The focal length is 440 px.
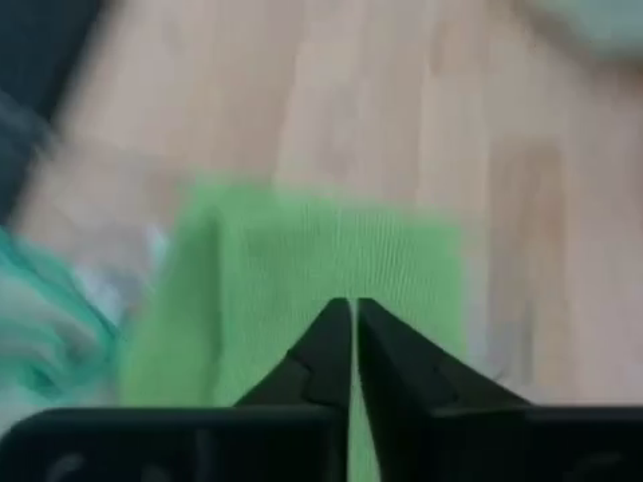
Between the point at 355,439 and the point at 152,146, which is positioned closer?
the point at 355,439

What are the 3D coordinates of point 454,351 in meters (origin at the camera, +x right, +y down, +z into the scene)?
(0.074, 0.061, 0.241)

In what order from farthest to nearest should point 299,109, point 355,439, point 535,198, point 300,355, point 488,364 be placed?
point 299,109 → point 535,198 → point 488,364 → point 355,439 → point 300,355

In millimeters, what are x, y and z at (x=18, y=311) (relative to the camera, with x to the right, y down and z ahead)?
(-176, 41, 246)

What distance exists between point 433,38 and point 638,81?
0.488 ft

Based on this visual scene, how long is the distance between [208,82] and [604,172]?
27.9 centimetres

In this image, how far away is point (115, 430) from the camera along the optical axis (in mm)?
34

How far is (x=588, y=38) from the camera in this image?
320 millimetres

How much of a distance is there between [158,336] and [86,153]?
5.59 inches

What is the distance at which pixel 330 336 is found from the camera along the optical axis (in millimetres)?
81

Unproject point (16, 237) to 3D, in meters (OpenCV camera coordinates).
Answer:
(-0.192, -0.002, 0.266)

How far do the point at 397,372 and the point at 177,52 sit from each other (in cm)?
32.9

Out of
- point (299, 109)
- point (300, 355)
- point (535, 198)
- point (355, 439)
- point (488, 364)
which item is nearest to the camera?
point (300, 355)

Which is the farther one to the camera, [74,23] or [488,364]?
[74,23]

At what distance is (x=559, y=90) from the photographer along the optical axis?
1.018 feet

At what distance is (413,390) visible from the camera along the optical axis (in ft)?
0.21

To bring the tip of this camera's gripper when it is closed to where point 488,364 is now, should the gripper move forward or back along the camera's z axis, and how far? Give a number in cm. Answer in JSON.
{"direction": "forward", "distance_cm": 12.8}

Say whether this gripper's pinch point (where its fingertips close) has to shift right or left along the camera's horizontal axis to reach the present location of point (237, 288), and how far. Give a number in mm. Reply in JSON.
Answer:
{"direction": "left", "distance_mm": 58}

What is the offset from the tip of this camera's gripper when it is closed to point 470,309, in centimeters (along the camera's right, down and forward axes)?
(7.8, 2.0, 14.0)

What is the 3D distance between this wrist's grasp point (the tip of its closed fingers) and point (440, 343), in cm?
15.0

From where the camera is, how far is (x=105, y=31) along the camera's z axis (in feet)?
1.10

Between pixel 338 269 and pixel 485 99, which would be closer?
pixel 338 269

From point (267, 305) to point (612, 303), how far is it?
200 mm

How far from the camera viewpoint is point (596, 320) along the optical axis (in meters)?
0.25

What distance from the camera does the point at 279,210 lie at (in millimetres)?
275

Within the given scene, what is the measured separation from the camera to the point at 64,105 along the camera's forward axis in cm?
30.6

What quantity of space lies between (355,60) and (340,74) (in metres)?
0.02
